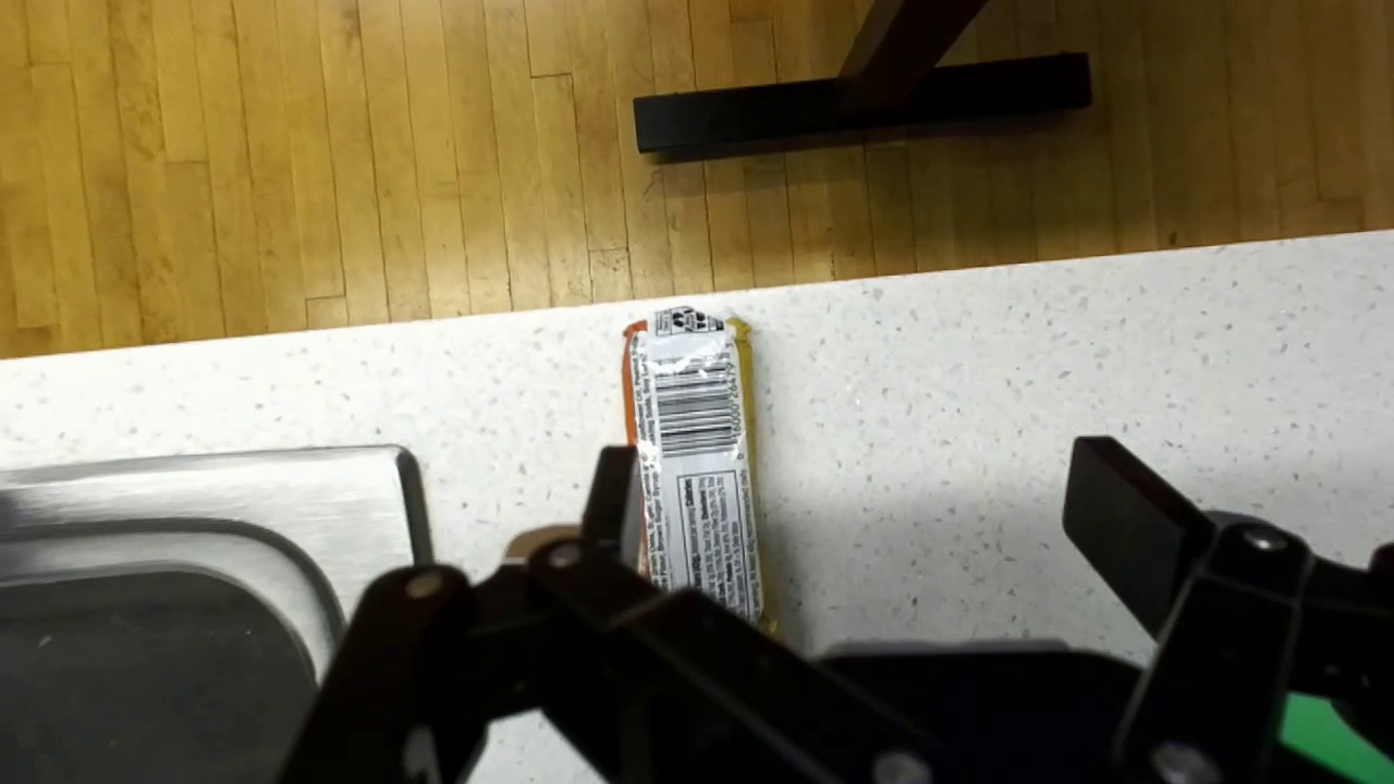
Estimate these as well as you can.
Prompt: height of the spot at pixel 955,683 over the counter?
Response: Measured up from the counter, the spot at pixel 955,683 is at 19.4 cm.

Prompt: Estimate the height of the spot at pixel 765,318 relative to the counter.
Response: Relative to the counter, the height of the spot at pixel 765,318 is 0.0 cm.

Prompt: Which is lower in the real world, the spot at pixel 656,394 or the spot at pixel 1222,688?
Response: The one that's lower is the spot at pixel 656,394.

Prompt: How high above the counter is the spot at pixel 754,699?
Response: Relative to the counter, the height of the spot at pixel 754,699 is 20.3 cm.

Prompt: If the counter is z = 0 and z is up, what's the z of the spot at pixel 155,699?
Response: Relative to the counter, the height of the spot at pixel 155,699 is 0.0 cm.

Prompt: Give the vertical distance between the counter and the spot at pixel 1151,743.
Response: The spot at pixel 1151,743 is 21.1 cm above the counter.

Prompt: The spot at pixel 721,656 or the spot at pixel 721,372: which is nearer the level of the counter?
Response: The one that's lower is the spot at pixel 721,372.

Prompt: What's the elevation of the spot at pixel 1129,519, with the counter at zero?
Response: Relative to the counter, the height of the spot at pixel 1129,519 is 14.5 cm.

